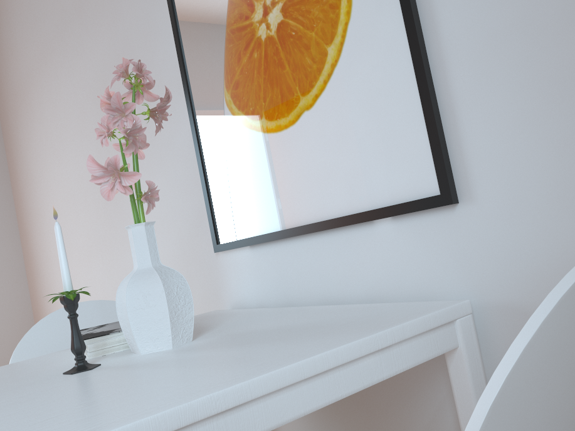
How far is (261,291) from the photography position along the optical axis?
145 cm

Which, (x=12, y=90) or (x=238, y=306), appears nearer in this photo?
(x=238, y=306)

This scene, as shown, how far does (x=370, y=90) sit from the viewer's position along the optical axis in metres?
1.08

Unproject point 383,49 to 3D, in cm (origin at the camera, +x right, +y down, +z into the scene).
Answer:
(18, -31, 104)

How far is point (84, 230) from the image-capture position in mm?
2445

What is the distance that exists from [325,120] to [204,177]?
1.69 feet

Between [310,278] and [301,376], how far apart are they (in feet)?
1.95

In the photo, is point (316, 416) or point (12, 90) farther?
point (12, 90)

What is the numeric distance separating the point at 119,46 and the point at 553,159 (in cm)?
156

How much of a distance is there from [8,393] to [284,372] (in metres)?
0.49

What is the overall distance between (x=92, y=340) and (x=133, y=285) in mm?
176

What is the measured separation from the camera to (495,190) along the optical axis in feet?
3.01

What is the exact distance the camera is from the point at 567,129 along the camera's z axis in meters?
0.82

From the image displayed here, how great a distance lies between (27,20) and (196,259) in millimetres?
1825

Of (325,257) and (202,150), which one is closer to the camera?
(325,257)

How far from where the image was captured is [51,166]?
2.70 metres

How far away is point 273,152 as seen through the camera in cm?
133

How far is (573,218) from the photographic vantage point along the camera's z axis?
0.83 metres

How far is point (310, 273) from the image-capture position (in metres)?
1.29

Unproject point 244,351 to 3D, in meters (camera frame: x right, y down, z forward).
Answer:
(-0.07, 0.21, 0.85)

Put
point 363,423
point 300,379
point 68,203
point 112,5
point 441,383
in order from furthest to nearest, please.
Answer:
point 68,203 → point 112,5 → point 363,423 → point 441,383 → point 300,379

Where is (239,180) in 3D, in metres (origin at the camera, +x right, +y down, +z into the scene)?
(-0.12, -0.09, 1.45)

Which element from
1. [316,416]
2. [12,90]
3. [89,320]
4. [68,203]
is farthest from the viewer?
[12,90]
